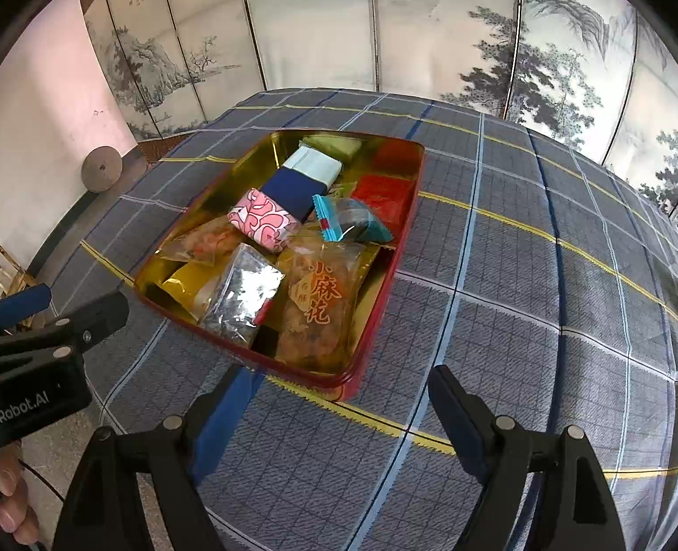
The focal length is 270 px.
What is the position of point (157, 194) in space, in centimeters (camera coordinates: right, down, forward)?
(-27.2, -12.6, 33.0)

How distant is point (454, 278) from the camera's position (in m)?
0.20

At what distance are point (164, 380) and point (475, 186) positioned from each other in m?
0.36

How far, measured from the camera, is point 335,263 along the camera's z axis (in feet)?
0.57

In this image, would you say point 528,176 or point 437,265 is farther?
point 528,176

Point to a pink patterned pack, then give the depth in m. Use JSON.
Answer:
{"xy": [263, 219], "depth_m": 0.194}

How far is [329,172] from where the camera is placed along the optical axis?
268 millimetres

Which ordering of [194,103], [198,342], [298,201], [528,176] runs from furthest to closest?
[194,103], [528,176], [298,201], [198,342]

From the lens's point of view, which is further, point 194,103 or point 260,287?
point 194,103

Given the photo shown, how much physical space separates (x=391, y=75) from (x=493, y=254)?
3.148ft

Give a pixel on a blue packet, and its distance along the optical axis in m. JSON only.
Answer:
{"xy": [294, 187], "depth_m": 0.244}

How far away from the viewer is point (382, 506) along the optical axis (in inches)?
4.46

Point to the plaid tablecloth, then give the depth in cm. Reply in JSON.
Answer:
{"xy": [519, 318], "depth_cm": 17.5}

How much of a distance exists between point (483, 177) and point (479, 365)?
0.768ft

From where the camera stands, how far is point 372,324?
135 mm

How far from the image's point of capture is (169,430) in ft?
0.20

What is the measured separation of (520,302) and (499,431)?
0.16 m

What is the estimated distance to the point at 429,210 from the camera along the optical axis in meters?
0.25

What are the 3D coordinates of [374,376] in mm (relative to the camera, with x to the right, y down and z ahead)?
(23, 64, 164)

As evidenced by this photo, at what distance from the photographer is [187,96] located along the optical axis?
1118 mm
